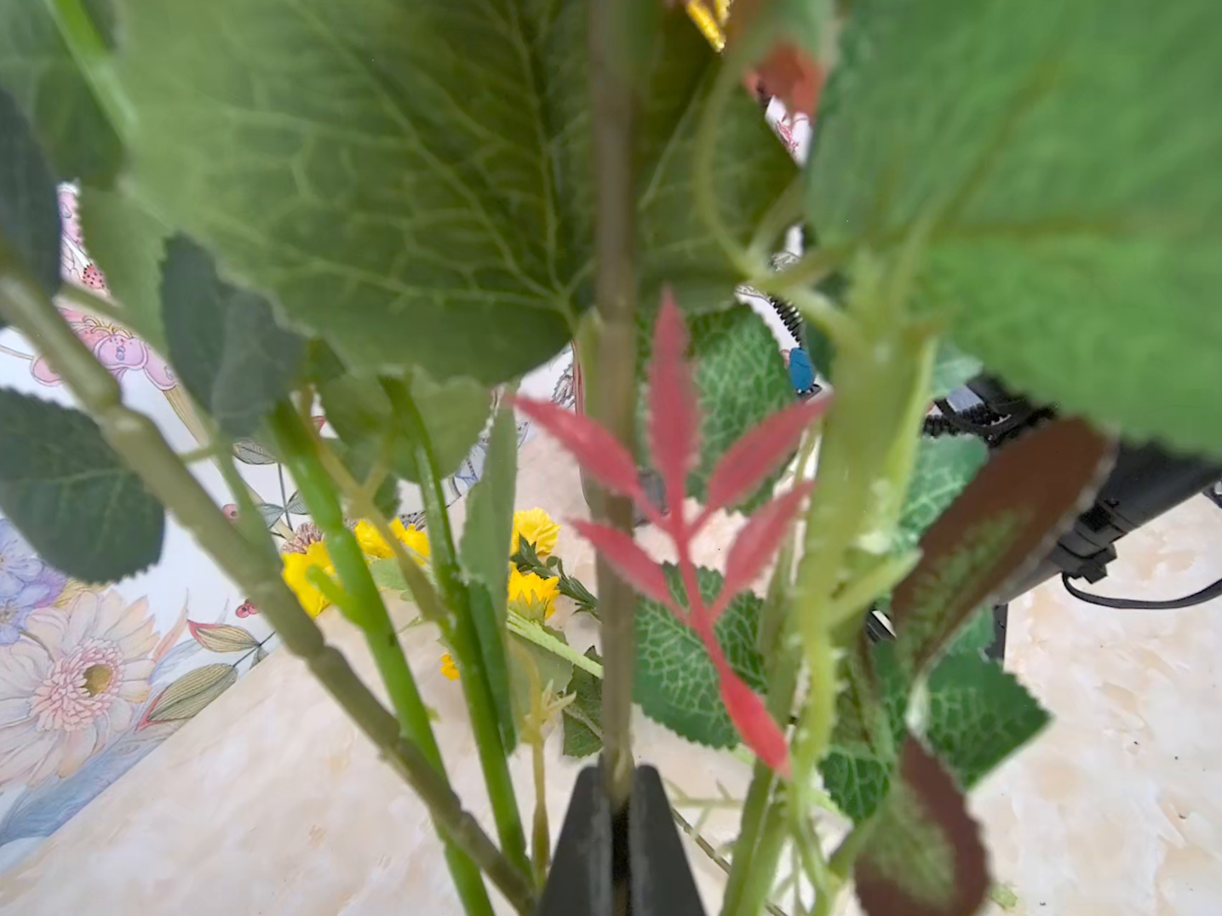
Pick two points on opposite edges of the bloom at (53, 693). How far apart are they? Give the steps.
True span ≈ 10.2 cm
Opposite edges: (6, 646), (106, 745)
Span in pixels = √((106 − 6)² + (745 − 646)²) = 141 px
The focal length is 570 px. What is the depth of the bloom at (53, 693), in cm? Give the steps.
Distance = focal length × true span / span in pixels = 570 × 10.2 / 141 = 41.2 cm
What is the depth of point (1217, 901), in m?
0.268
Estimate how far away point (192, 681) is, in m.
0.491
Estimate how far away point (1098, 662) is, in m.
0.367
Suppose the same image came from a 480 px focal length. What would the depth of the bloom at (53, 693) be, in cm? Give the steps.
Distance = focal length × true span / span in pixels = 480 × 10.2 / 141 = 34.7 cm
